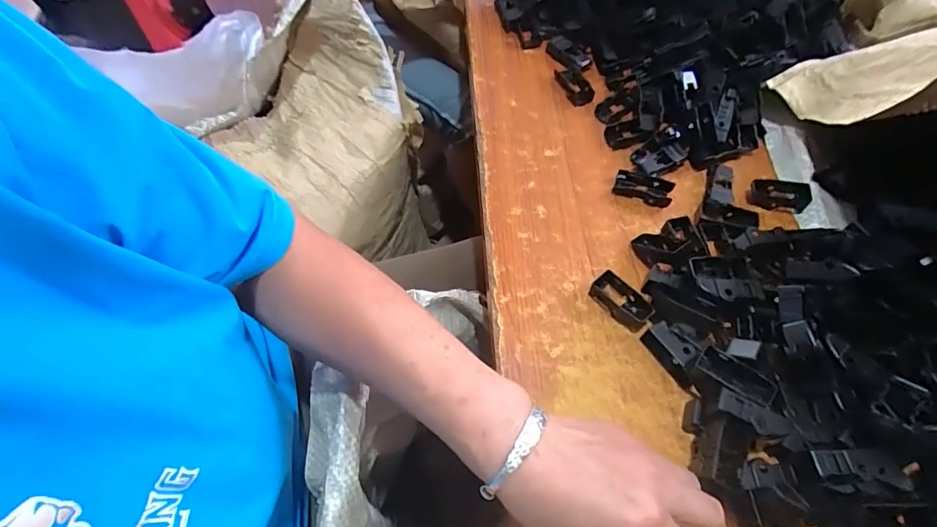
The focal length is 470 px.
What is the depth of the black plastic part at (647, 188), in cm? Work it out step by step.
Opposite edges: (614, 182), (672, 198)
Actual size: about 5.8 cm
Size in the image = sqrt((672 - 614)^2 + (198 - 182)^2) = 60 px
Depth = focal length * actual size / size in the image = 470 * 5.8 / 60 = 45.4 cm
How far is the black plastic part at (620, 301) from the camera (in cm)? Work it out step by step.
Opposite edges: (596, 277), (646, 324)
Actual size: about 5.5 cm
Size in the image = sqrt((646 - 596)^2 + (324 - 277)^2) = 69 px
Depth = focal length * actual size / size in the image = 470 * 5.5 / 69 = 37.5 cm
